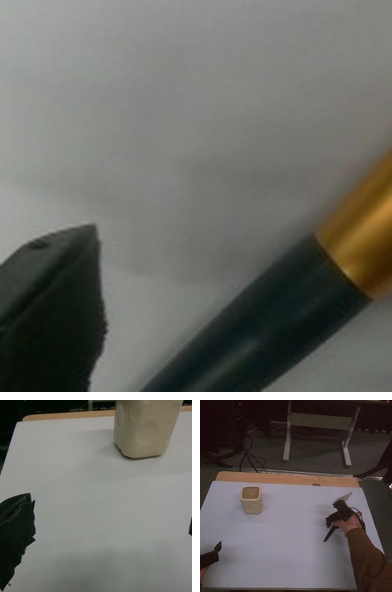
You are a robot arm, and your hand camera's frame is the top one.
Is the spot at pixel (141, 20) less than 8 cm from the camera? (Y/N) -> N
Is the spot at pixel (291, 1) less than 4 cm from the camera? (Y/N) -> N
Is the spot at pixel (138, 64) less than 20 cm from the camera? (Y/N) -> Y
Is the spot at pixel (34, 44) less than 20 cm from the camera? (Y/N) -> Y
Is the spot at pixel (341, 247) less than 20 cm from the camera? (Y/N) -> Y
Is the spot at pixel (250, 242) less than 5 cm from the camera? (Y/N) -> N
